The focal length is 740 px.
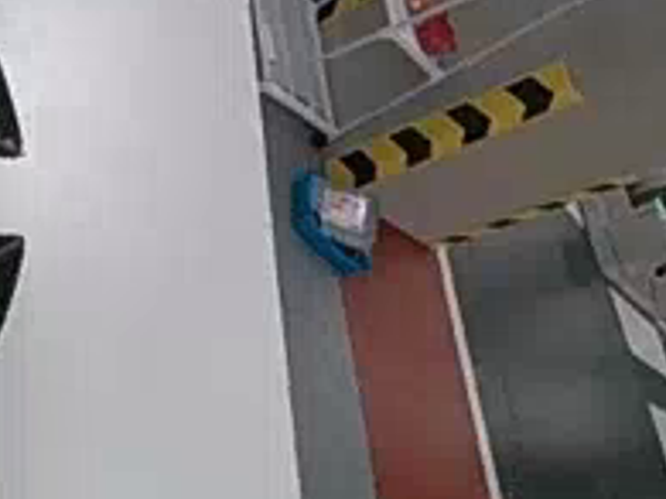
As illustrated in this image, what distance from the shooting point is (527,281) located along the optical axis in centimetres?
425.2

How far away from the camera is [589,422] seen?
4.409 m

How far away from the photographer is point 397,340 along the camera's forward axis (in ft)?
8.199

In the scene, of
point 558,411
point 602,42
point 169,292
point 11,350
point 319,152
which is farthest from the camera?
point 558,411

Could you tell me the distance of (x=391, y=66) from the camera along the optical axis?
2296 millimetres

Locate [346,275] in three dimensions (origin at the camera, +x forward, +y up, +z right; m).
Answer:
(2.324, -0.076, 0.036)

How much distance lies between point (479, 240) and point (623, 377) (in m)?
2.697

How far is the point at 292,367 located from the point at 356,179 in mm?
745

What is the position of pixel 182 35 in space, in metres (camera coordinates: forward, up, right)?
(0.428, 0.127, -0.090)

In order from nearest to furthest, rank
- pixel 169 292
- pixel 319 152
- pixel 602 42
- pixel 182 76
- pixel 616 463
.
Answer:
pixel 169 292, pixel 182 76, pixel 602 42, pixel 319 152, pixel 616 463

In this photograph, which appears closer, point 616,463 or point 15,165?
point 15,165

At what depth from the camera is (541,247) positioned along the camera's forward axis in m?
4.835

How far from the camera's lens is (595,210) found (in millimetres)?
6605

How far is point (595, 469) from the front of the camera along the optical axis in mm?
4137

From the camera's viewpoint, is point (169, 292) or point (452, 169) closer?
point (169, 292)

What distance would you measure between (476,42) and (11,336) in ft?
6.717

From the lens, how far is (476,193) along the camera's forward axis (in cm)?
261.2

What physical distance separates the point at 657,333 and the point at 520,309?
4.908m

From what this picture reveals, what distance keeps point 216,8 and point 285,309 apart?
1519mm

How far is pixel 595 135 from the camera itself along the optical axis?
233.4 centimetres

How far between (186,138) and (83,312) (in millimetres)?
133

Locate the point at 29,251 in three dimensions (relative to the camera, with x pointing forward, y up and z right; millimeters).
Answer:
(284, -1, -120)

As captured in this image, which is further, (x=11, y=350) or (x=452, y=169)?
(x=452, y=169)
